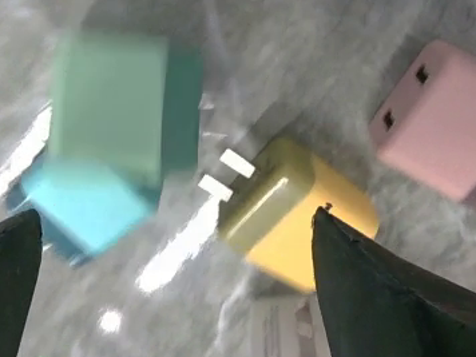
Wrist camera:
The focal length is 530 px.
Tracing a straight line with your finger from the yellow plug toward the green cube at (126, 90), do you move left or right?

Left.

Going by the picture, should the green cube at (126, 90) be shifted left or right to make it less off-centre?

Right.

